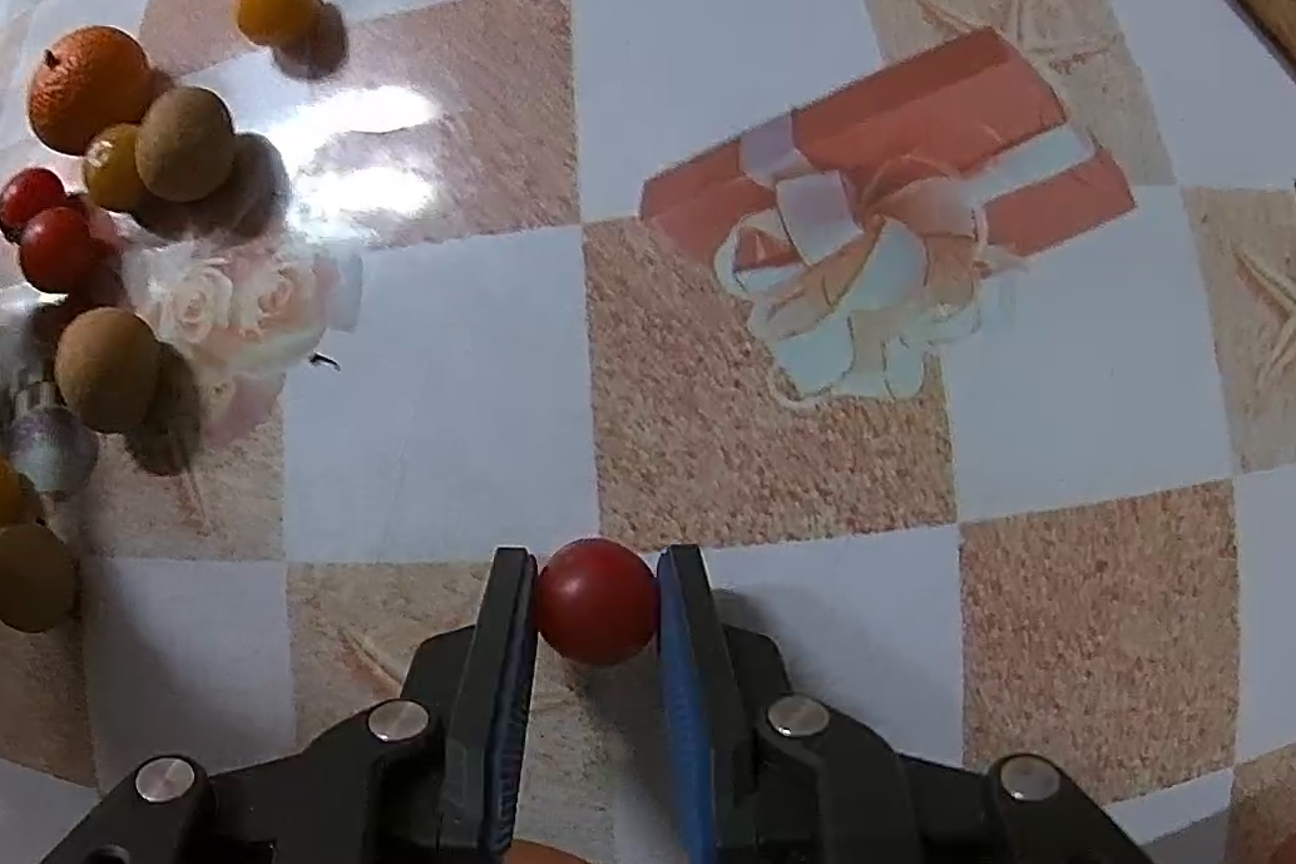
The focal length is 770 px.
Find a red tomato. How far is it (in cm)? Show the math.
Location: (593, 590)
Edges: (595, 538), (595, 663)
Apparent span = 663 − 538 = 125 px
Physical span ≈ 2.0 cm
Depth = focal length × physical span ÷ apparent span = 770 × 2.0 ÷ 125 = 12.3 cm
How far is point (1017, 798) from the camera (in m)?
0.062
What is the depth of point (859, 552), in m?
0.130
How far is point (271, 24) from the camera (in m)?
0.155
